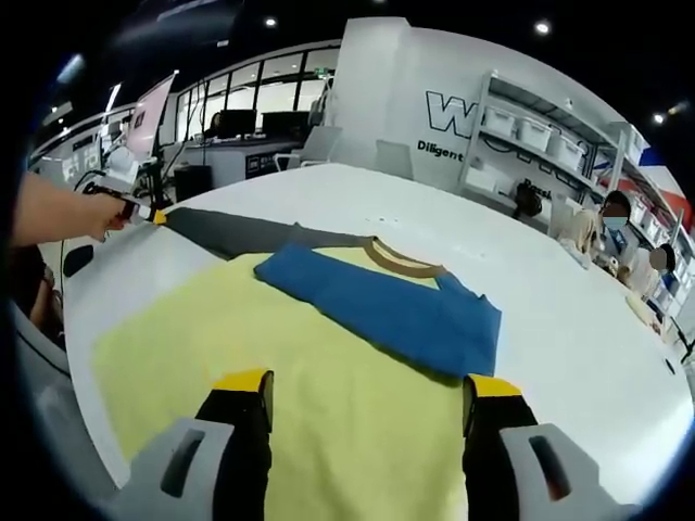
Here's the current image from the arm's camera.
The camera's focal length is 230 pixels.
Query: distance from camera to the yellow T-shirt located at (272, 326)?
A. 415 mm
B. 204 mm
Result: B. 204 mm
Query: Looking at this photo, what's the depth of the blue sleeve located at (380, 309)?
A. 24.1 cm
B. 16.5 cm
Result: A. 24.1 cm
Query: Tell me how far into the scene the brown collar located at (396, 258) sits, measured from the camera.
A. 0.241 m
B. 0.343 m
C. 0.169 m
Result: B. 0.343 m
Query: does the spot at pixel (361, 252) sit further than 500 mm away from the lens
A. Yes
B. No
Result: B. No
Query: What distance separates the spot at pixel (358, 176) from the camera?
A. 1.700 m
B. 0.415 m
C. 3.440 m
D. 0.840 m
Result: D. 0.840 m
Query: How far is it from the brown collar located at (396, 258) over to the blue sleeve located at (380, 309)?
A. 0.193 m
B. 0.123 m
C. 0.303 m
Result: B. 0.123 m
